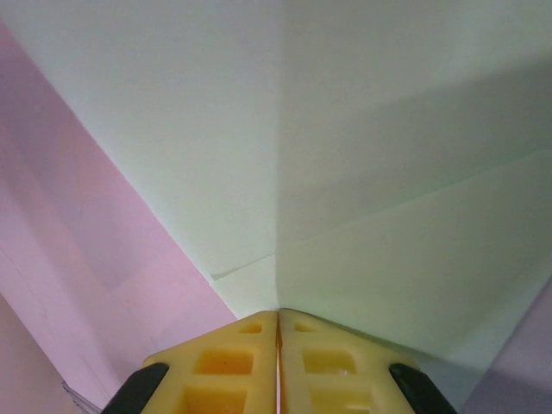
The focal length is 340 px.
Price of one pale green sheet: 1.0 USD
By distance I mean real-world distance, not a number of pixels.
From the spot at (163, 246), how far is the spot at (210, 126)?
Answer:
5.8 cm
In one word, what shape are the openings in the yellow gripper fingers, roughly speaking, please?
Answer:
Rectangular
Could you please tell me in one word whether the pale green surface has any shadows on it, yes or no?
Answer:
Yes
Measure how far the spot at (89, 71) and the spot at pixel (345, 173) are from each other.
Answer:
8.0 cm
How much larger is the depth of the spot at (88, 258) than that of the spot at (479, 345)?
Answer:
11.0 cm
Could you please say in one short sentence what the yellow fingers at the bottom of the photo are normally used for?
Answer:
They are used for gripping and picking up objects.
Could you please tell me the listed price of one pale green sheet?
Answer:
1.0 USD
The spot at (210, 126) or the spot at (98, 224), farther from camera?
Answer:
The spot at (98, 224)
